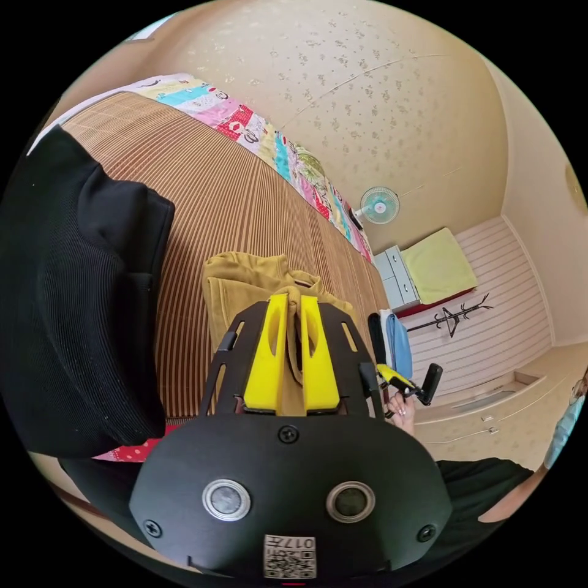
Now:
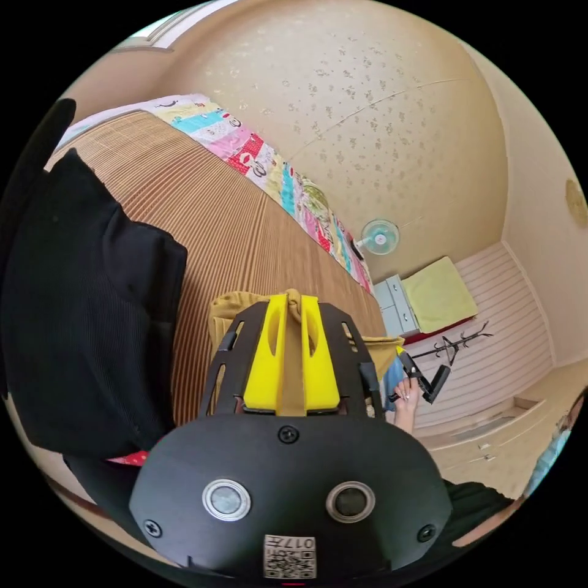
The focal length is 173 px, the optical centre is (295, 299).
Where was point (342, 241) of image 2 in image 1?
[341, 210]
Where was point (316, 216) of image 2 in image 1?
[313, 184]
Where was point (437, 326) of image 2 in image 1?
[437, 297]
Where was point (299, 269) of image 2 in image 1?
[298, 233]
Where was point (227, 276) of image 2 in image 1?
[222, 236]
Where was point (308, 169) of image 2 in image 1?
[302, 137]
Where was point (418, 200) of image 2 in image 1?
[417, 169]
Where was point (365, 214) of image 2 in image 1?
[363, 183]
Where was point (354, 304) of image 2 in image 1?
[356, 273]
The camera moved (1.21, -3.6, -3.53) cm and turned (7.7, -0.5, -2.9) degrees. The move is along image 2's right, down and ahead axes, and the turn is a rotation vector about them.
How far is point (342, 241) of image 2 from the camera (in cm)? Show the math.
In image 1: (341, 210)
Lens distortion: too large to triangulate
Depth ≈ 130.3 cm
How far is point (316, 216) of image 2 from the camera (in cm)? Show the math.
In image 1: (313, 184)
Lens distortion: too large to triangulate
Depth ≈ 104.8 cm
